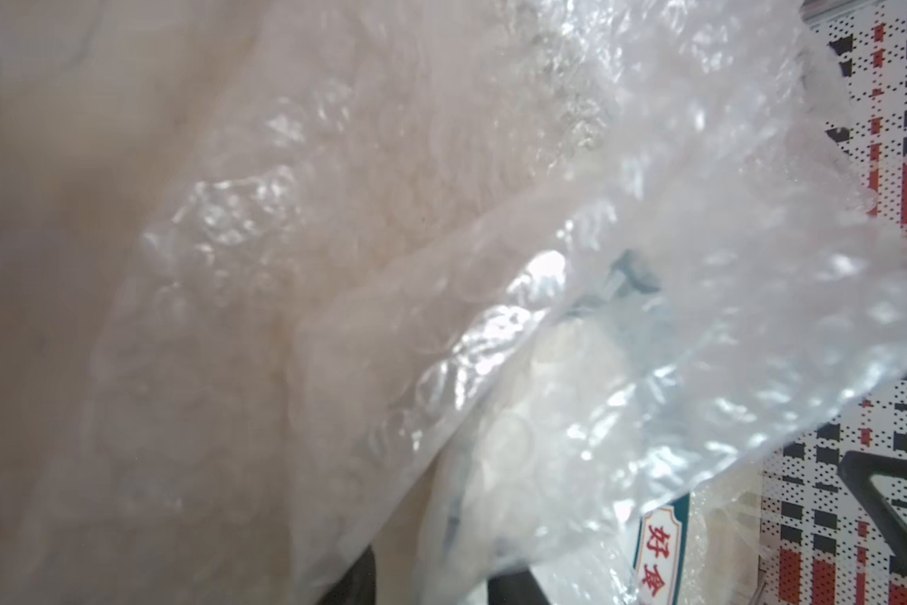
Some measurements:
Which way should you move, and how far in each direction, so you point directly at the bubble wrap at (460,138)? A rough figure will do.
0 in right and 3 in up to line up with the bubble wrap at (460,138).
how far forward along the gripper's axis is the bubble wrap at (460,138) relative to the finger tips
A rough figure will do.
Around 3 in forward.
